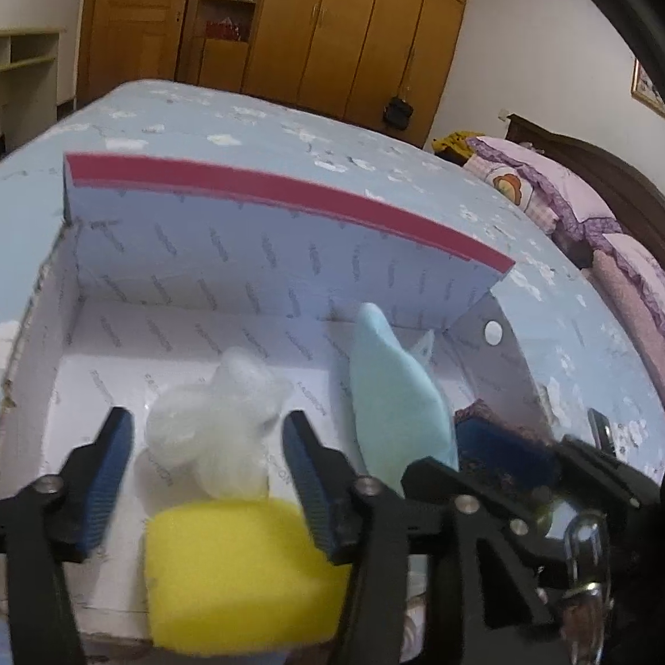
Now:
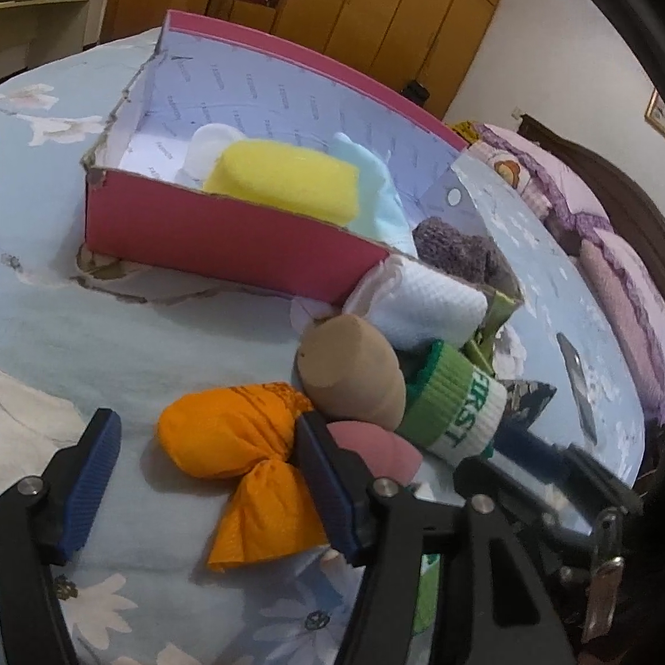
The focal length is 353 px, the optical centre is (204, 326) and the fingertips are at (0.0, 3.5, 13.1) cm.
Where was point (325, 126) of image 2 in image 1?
[333, 279]
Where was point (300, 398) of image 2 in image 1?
out of view
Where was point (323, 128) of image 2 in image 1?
[330, 283]
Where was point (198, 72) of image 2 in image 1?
[134, 237]
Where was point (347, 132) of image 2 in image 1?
[370, 293]
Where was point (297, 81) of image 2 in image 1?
[286, 226]
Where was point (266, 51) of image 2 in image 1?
[232, 194]
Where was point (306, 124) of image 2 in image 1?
[304, 281]
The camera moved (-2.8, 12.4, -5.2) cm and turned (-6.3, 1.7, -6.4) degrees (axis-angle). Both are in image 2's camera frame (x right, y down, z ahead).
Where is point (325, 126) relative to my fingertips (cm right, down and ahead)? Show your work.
Same point in image 1: (333, 279)
Lens distortion: too large to triangulate
Depth ~ 24.3 cm
Right of the camera ~ 9.9 cm
Down from the camera ~ -16.4 cm
Offset = (right, down, depth) - fingertips = (9.9, -16.4, 24.3) - (0.0, 3.5, 13.1) = (9.9, -19.9, 11.2) cm
Would closing now pinch that exact spot? no
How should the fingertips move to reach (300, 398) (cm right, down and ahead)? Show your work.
Same point in image 1: out of view, so can't triangulate
Depth ~ 11.8 cm
Right of the camera = (x - centre x) * depth / focal length = (300 - 204) * 11.8 / 353 = 3.2 cm
Down from the camera = (y - centre y) * depth / focal length = (398 - 326) * 11.8 / 353 = 2.4 cm
Offset = (right, down, depth) - fingertips = (3.2, 2.4, 11.8) - (0.0, 3.5, 13.1) = (3.2, -1.1, -1.3) cm
Would closing now pinch that exact spot? maybe
